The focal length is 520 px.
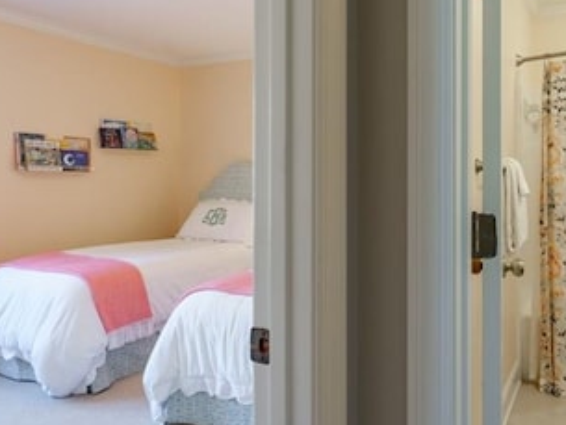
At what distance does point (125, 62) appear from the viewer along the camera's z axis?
15.7ft

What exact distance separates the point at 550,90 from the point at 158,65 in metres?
3.69

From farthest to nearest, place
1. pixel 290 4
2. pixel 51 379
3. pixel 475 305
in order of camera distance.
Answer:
pixel 51 379 > pixel 475 305 > pixel 290 4

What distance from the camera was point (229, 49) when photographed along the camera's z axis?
4.76 m

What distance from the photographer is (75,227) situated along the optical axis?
14.8ft

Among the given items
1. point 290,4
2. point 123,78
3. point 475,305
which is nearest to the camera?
point 290,4

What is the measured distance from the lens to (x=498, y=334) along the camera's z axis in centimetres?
90

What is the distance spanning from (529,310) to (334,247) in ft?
8.47

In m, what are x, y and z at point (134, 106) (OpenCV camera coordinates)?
(-1.29, -0.97, 4.91)

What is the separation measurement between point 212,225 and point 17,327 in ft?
5.56

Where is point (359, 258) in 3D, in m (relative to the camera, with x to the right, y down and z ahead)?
(0.13, 0.08, 0.89)

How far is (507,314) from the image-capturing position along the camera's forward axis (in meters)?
2.64

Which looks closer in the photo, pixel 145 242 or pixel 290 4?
pixel 290 4

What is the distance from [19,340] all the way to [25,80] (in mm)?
1922

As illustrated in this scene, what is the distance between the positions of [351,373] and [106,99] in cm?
425

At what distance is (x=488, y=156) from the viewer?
882mm

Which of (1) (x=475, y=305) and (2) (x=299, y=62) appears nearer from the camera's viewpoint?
(2) (x=299, y=62)

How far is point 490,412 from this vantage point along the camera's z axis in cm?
94

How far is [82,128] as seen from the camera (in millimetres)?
4477

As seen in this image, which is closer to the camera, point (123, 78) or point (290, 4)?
point (290, 4)

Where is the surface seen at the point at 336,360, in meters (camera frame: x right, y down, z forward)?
(0.09, 0.23, 0.83)

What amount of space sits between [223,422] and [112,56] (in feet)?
10.9

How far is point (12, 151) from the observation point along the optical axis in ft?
13.3
